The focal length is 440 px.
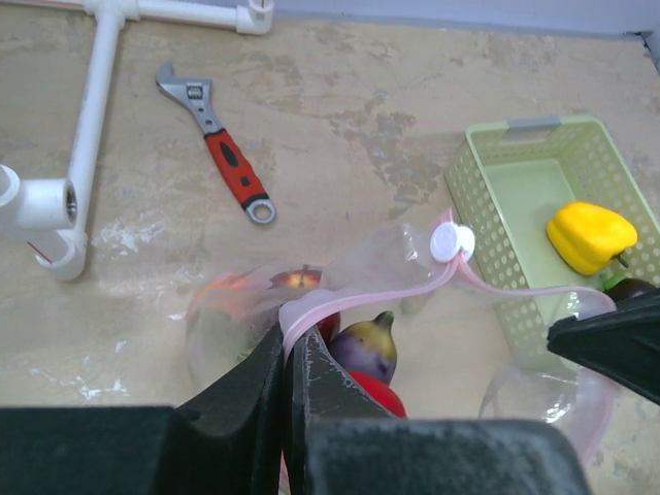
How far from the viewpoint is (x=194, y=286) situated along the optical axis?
1.537 feet

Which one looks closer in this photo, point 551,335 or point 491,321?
point 551,335

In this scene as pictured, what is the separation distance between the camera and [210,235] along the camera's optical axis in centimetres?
49.5

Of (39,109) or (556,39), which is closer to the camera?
(39,109)

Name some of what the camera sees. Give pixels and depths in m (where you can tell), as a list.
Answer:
- pale green mesh basket [535, 126]
- yellow toy pepper [589, 232]: 0.538 m

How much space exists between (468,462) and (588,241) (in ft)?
1.93

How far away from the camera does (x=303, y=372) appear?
0.09 m

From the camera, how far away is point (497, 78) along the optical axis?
70.1 cm

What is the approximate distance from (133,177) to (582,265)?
55.3 cm

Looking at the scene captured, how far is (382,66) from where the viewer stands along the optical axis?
656 mm

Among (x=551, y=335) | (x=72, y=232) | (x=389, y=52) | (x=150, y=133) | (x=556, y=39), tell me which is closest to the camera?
(x=551, y=335)

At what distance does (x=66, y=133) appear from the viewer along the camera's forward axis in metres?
0.50

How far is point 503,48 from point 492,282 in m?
0.43

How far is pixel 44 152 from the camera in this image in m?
0.49

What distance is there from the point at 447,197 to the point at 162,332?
1.266 feet

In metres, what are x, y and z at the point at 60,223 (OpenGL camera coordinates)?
(-0.197, 0.018, -0.316)

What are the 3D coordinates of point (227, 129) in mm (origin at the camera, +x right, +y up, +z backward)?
(-130, 148, -555)

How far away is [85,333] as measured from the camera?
42.6 cm
